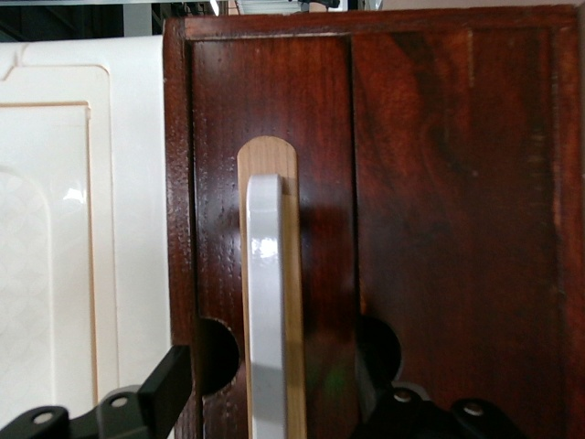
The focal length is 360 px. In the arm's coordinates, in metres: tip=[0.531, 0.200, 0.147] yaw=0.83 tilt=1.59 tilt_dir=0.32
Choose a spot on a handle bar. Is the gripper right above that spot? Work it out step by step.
Handle bar: at (267, 311)
Spot straight below the gripper: (268, 338)
Error right in the picture ≈ -0.020 m
Error up in the picture ≈ -0.010 m (as if seen from straight overhead; perspective puts the point's pixel above the landing spot)
Picture right, in the arm's axes = (cos(yaw), sin(yaw)) = (cos(0.83), sin(0.83)) = (0.675, 0.738)
Picture up, in the arm's axes = (-sin(yaw), cos(yaw)) = (-0.738, 0.675)
Move = error right · picture right + error up · picture up = -0.020 · (0.675, 0.738) + (-0.010) · (-0.738, 0.675) = (-0.006, -0.022) m
Goal = tip + move = (0.531, 0.200) + (-0.006, -0.022) = (0.525, 0.178) m
Length of the move = √((-0.006)² + (-0.022)²) = 0.023 m
Lined up (within 0.02 m)? 0.023 ≥ 0.02, so no
